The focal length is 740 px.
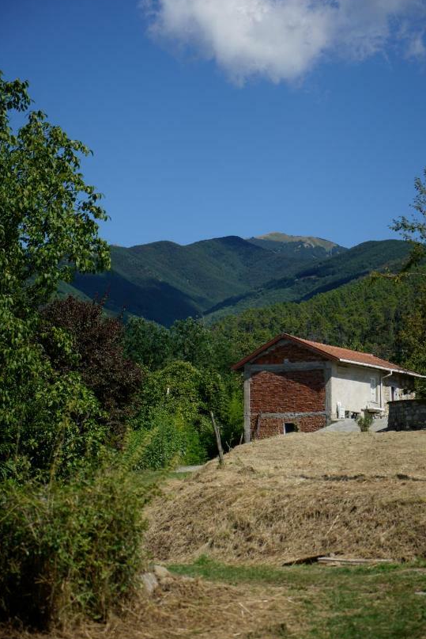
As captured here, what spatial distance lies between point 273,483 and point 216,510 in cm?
165

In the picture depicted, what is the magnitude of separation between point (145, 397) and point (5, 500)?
1336 inches

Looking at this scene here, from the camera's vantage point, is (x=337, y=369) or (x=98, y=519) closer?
(x=98, y=519)

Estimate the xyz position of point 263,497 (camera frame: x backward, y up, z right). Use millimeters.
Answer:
(-13369, -3210, 913)

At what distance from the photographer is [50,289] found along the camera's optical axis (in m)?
12.7

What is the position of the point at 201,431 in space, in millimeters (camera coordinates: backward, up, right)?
(-37918, -5757, -568)

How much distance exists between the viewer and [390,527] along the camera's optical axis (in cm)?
1124

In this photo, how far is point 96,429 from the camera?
507 inches

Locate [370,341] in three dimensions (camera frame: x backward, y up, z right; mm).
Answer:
(-75577, -2264, 16097)

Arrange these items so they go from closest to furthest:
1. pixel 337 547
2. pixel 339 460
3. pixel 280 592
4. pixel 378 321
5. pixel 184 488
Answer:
pixel 280 592 < pixel 337 547 < pixel 184 488 < pixel 339 460 < pixel 378 321

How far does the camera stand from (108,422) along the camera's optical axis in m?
23.8

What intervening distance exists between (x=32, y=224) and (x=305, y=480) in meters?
7.31

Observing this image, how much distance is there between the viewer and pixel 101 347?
84.4 feet

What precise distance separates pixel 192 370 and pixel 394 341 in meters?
27.1

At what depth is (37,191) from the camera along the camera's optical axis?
11.8 meters

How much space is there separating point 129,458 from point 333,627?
8.09 feet

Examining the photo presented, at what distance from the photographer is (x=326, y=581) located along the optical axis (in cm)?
867

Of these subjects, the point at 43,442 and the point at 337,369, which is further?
the point at 337,369

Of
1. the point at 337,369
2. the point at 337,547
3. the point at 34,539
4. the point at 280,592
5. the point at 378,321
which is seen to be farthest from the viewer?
the point at 378,321

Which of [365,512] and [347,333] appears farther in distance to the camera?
[347,333]

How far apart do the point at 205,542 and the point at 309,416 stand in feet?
77.9

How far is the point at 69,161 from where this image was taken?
1305 centimetres

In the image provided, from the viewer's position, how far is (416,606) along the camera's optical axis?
7064 millimetres
